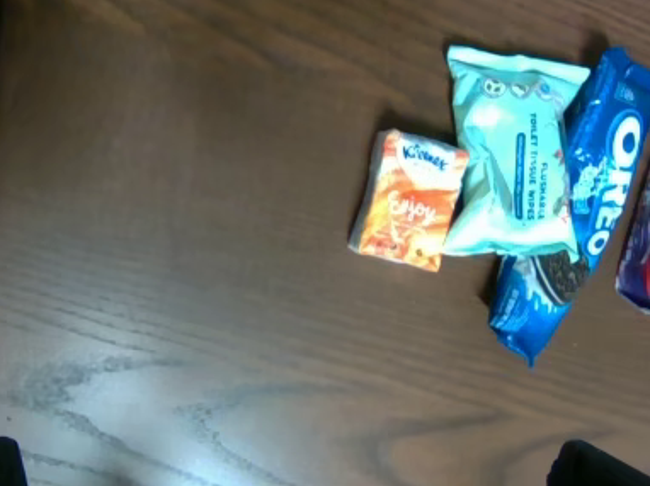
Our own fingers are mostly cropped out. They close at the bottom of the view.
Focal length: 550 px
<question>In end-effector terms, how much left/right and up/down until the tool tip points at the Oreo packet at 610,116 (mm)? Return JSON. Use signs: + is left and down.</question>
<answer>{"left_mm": -193, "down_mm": -15}</answer>
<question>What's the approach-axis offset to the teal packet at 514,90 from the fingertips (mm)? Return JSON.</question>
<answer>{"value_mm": 254}</answer>
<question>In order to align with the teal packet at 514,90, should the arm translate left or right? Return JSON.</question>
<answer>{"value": "right"}</answer>
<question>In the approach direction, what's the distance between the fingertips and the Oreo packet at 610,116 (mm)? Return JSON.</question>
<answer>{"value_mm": 262}</answer>
